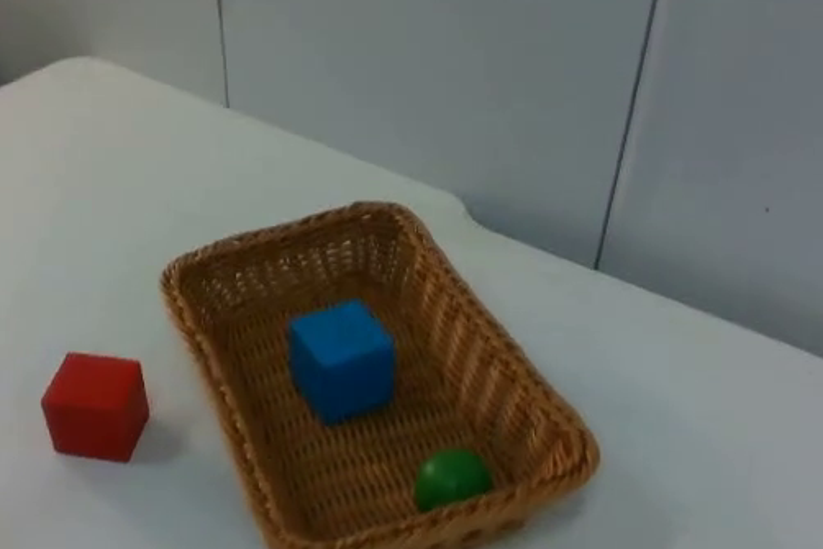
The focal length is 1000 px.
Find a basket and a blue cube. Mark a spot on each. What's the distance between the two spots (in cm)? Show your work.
Basket: pixel (238, 426), depth ≈ 56.7 cm
Blue cube: pixel (343, 359), depth ≈ 59.8 cm
Gap in the image plane ≈ 7.2 cm
Depth gap = 59.8 − 56.7 = 3.1 cm
Total distance = √(gap in the image plane² + depth gap²) = √(7.2² + 3.1²) = 7.8 cm
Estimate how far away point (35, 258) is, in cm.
80.4
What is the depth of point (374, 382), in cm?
62.1
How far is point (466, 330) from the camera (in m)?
0.635
